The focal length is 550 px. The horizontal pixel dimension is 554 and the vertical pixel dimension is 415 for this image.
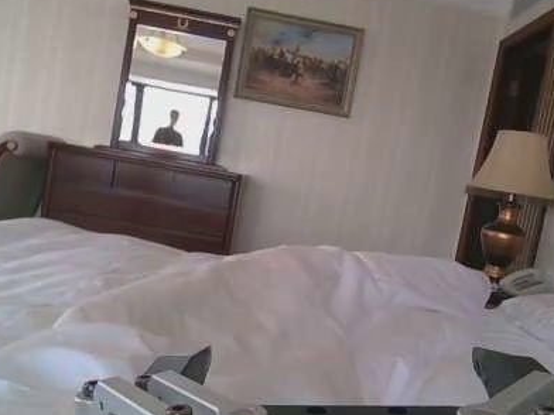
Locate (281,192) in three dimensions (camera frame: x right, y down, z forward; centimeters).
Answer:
(3.9, -10.0, 386.1)

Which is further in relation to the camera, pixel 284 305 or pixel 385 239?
pixel 385 239

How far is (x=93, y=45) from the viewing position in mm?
3817

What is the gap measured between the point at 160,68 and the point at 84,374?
3.74 metres

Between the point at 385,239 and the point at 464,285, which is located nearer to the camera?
the point at 464,285

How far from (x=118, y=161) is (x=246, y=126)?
0.91 meters

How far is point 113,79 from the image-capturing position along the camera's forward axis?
3.83 meters

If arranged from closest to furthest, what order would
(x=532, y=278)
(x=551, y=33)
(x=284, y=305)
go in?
1. (x=284, y=305)
2. (x=532, y=278)
3. (x=551, y=33)

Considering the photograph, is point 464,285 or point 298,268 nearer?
point 298,268

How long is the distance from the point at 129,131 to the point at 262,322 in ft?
11.68

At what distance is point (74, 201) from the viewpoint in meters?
3.39

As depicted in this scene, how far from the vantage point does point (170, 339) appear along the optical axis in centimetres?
33.2

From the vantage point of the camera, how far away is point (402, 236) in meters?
3.86

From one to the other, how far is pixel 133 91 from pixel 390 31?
178.3 cm

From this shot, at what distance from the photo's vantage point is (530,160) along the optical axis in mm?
2446

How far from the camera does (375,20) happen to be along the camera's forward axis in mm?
3781

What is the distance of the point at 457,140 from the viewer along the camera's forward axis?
3820 millimetres

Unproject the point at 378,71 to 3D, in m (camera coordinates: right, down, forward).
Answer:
(0.697, -0.935, 3.802)

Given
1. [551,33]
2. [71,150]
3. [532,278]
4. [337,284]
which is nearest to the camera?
[337,284]

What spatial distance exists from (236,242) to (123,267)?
2475 millimetres

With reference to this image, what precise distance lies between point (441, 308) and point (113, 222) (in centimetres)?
274.5

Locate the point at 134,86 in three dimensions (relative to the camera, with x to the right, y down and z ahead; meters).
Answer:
(-0.940, -0.802, 3.795)

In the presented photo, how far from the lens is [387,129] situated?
3824mm
